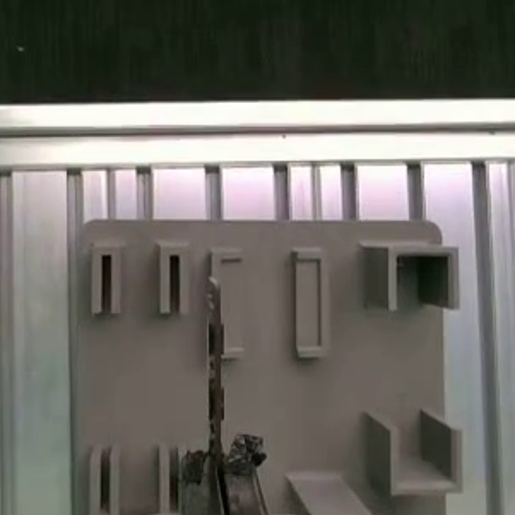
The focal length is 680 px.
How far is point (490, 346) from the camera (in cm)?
39.5
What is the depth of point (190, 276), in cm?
37.6
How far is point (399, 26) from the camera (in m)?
1.233
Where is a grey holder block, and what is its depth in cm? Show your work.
Pixel: (425, 471)
Endpoints: (367, 453), (461, 453)
Apparent size = 461 - 367 = 94 px
Physical size ≈ 4.8 cm
Distance from the camera = focal length × physical size / apparent size = 680 × 4.8 / 94 = 34.7 cm
